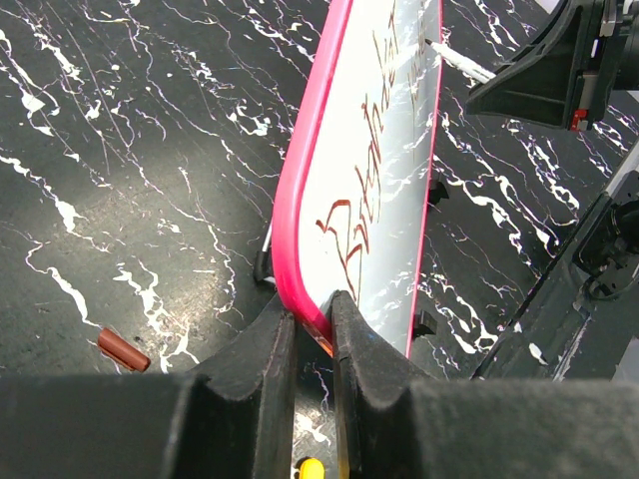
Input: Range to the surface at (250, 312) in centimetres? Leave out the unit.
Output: 36.3
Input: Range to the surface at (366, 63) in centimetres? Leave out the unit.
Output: 16.8
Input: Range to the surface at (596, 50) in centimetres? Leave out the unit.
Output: 28.5
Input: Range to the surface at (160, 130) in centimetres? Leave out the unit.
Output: 39.8
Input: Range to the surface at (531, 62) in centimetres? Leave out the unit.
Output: 31.1
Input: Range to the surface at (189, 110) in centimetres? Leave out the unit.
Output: 41.4
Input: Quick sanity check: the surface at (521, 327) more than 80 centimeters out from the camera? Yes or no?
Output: no
